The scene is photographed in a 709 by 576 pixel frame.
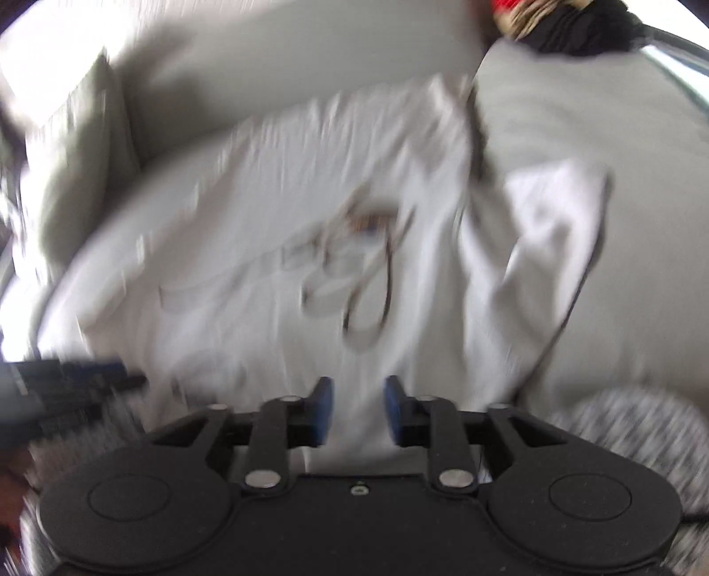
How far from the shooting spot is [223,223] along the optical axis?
1.249 feet

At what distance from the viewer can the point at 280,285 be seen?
0.277m

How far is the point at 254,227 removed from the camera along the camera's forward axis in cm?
35.1

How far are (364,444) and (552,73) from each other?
44.1cm

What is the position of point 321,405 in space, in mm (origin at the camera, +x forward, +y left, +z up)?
(97, 12, -30)

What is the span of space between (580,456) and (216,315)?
286mm

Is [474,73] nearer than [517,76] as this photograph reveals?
No

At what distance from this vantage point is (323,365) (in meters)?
0.220

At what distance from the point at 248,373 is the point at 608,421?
0.244 meters

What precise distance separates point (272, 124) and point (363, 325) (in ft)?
1.619

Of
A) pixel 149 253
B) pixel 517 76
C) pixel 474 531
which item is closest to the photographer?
pixel 474 531

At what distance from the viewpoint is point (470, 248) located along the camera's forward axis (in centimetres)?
24.9

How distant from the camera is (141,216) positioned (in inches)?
20.44

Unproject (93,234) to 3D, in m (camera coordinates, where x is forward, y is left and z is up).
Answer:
(0.606, 0.669, 0.182)

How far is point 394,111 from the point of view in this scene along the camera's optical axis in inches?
16.61

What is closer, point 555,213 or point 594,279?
point 594,279

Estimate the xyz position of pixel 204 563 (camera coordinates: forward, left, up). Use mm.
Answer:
(33, 23, -38)

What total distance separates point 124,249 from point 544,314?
599 mm

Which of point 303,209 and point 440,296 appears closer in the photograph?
point 440,296

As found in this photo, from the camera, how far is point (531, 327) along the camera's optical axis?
19.8 cm

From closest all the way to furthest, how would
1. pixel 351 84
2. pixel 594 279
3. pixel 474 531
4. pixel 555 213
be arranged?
pixel 474 531
pixel 594 279
pixel 555 213
pixel 351 84

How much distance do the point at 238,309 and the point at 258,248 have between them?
81mm

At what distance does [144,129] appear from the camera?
677 mm
